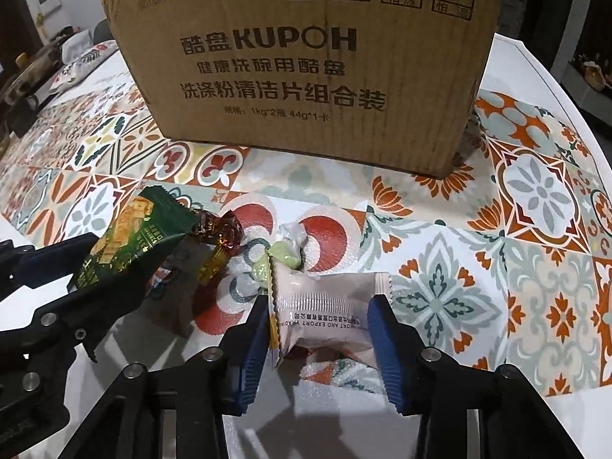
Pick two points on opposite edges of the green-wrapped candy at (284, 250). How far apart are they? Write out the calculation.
Real size ≈ 1.8 cm
Edges: (272, 244), (301, 260)
Size in pixels = √((301 - 272)² + (260 - 244)²) = 33 px
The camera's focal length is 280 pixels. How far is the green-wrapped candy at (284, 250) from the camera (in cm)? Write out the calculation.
Distance from the camera = focal length × real size / size in pixels = 280 × 1.8 / 33 = 15.3 cm
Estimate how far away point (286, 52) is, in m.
0.119
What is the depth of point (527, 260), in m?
0.138
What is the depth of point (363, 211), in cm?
16.4
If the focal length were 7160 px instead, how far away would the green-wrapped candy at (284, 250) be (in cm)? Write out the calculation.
Distance from the camera = focal length × real size / size in pixels = 7160 × 1.8 / 33 = 390.5 cm
